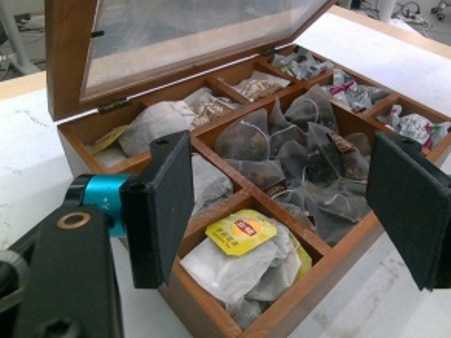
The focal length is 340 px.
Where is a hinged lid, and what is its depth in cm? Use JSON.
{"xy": [150, 25], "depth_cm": 19.8}
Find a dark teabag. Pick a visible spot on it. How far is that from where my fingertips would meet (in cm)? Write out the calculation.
Where the fingertips would meet: pixel (280, 174), depth ≈ 11.4 cm
Dark teabag: pixel (243, 141), depth ≈ 24.1 cm
Ahead = object depth − fingertip depth = 24.1 − 11.4 = 12.7 cm
Right of the fingertips ≈ -1.6 cm
Down from the fingertips ≈ -1.6 cm
Total distance = √(ahead² + right² + down²) = √(12.7² + (-1.6)² + (-1.6)²) = 12.9 cm
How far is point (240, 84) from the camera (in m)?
0.327
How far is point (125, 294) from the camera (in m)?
0.198
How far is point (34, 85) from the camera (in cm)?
37.7
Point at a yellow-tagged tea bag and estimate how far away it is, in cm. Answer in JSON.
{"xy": [243, 230], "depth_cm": 17.9}
